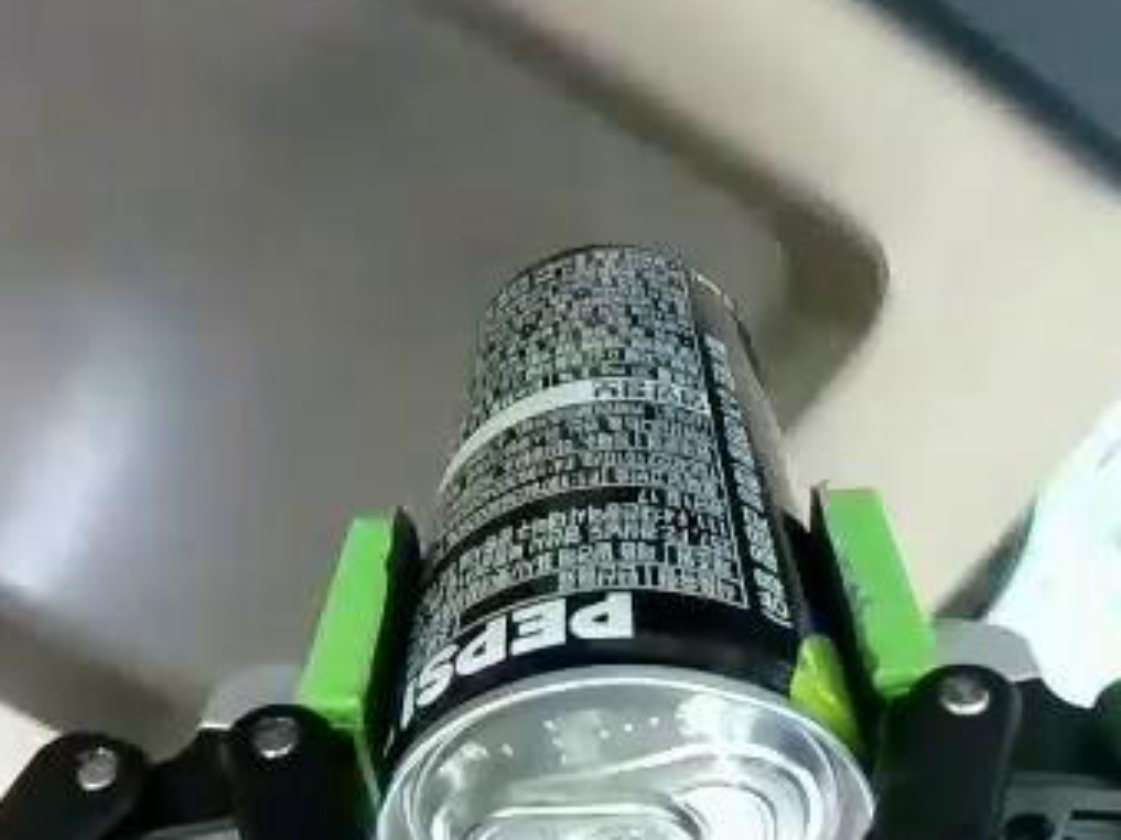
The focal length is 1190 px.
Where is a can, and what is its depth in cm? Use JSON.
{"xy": [620, 758], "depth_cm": 10.0}
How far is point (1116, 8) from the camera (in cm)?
31.3
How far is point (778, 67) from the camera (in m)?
0.312
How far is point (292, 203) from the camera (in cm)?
31.1
